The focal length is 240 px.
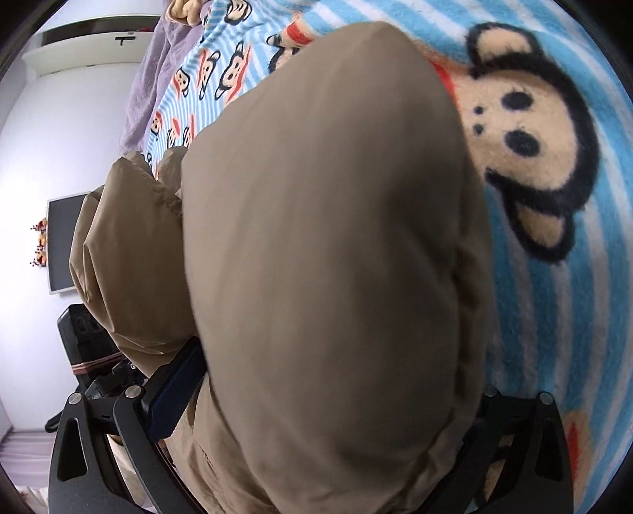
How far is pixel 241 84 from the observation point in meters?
0.16

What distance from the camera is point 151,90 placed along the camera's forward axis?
45.9cm

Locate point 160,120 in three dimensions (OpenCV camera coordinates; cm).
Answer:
(-31.8, -31.7, 37.2)

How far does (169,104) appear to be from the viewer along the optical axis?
33.5 centimetres

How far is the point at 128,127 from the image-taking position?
1.833ft

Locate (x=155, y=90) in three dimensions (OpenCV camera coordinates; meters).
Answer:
(-0.458, -0.532, 0.459)

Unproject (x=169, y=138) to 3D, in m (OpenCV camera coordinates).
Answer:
(-0.259, -0.244, 0.347)

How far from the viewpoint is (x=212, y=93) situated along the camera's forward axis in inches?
8.45

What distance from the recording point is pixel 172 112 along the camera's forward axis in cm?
33.2

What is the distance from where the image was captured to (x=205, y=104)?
0.23 meters

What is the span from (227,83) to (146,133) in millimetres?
680

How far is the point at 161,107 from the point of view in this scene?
1.133ft

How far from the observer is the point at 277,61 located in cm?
12.6
